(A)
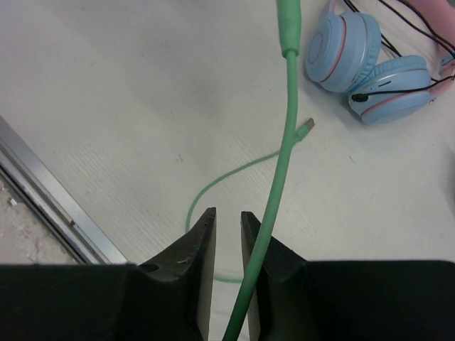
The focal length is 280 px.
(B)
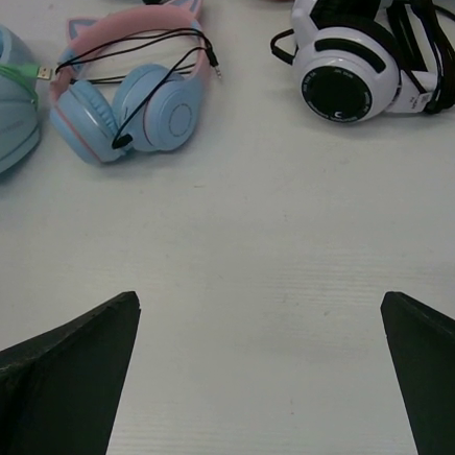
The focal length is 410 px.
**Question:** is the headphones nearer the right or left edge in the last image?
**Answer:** right

